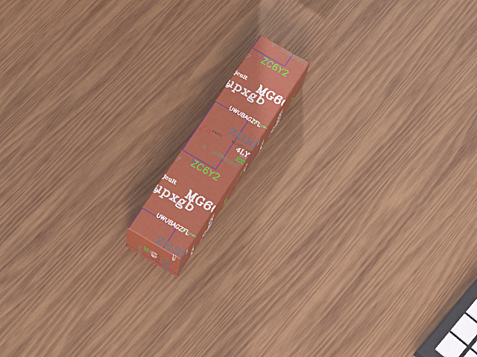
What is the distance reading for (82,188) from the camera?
3.255 ft

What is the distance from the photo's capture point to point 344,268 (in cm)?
98.9

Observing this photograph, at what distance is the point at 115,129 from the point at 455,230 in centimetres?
26.9

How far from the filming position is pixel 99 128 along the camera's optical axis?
3.325ft

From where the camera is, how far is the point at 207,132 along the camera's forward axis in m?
0.980

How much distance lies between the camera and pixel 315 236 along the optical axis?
0.997 meters

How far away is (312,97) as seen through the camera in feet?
3.426

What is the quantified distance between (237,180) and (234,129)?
39mm

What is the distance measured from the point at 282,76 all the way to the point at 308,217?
0.356 feet

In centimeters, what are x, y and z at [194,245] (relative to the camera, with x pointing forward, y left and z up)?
(96.3, 3.2, -4.8)

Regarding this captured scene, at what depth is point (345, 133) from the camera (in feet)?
3.393

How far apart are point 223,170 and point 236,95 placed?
0.206ft

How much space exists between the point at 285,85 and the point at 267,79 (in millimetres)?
15

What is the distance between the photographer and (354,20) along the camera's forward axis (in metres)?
1.077

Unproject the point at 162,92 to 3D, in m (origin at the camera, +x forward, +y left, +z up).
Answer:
(1.031, 0.059, 0.067)

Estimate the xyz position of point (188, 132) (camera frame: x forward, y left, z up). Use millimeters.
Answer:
(1020, 38, 36)

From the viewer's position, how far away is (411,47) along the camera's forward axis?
107.2 cm

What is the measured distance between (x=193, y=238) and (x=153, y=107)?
131mm
